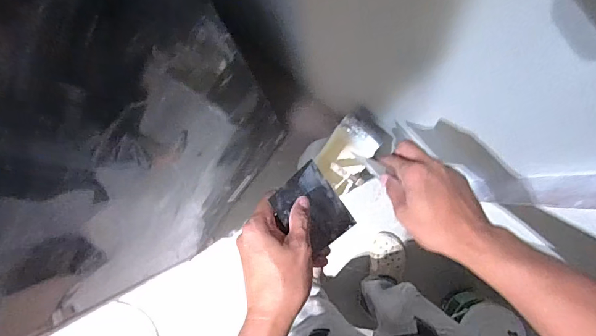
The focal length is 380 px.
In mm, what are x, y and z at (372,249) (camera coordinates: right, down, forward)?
(248, 269, 1253)

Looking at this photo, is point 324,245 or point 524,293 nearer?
point 524,293

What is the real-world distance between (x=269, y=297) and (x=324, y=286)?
36.84 inches

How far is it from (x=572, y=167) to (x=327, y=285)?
89.3 centimetres

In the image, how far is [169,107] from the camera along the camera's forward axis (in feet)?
3.121

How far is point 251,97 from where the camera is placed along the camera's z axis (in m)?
1.029

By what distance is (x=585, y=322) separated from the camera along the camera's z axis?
29.8 centimetres

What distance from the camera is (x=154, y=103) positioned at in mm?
912

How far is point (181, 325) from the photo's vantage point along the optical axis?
1.310 metres

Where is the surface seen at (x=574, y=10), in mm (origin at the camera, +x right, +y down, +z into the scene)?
(197, -112, 271)

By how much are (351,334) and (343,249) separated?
21.85 inches

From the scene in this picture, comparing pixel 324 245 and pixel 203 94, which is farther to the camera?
pixel 203 94

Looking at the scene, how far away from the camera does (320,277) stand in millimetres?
1231

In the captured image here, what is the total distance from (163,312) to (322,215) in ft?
3.476

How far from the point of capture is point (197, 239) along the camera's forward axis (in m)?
1.128

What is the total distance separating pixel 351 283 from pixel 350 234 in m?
0.158

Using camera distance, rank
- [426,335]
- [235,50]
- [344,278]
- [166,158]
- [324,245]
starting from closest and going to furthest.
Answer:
[324,245] → [426,335] → [166,158] → [235,50] → [344,278]

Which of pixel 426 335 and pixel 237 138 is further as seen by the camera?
pixel 237 138

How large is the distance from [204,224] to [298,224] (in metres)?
0.797

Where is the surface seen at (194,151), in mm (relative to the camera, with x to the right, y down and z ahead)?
(-282, -44, 1027)

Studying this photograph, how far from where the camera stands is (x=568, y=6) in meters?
0.271

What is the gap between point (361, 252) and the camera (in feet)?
4.153

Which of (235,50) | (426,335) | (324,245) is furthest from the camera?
(235,50)
